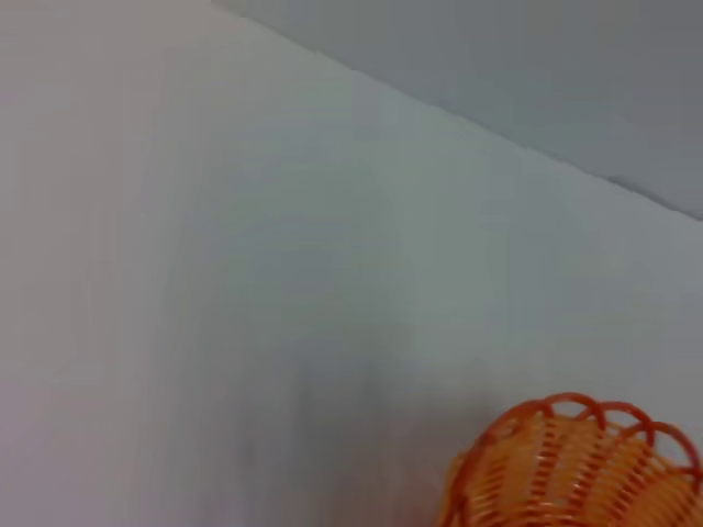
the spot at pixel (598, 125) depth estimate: 46.4 cm
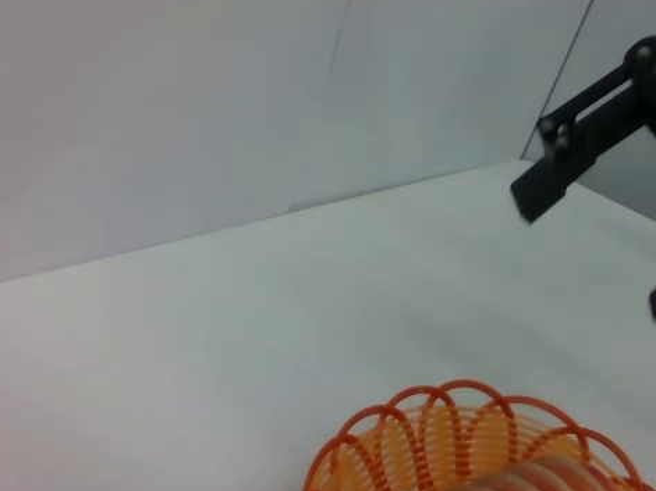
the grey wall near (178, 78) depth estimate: 49.7 cm
